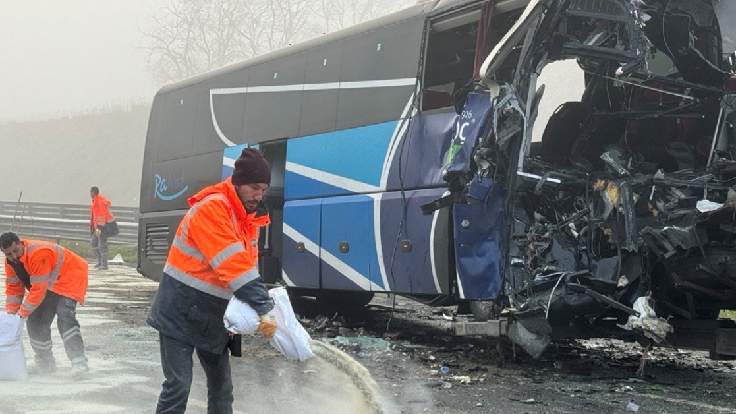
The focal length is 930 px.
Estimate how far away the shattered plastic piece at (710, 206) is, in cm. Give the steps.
Opposite edges: (696, 208), (723, 203)
True size ~ 19.6 cm
Size in pixels = sqrt((723 - 696)**2 + (208 - 203)**2) = 27 px
Depth = focal length * true size / size in pixels = 930 * 19.6 / 27 = 675.1 cm
